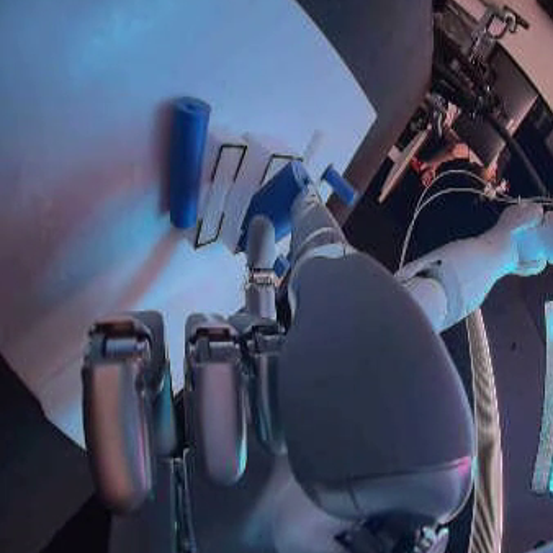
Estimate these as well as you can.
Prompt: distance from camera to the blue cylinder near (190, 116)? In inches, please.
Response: Looks like 2.7 in.

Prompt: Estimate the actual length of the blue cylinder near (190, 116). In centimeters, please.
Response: Roughly 5.0 cm.

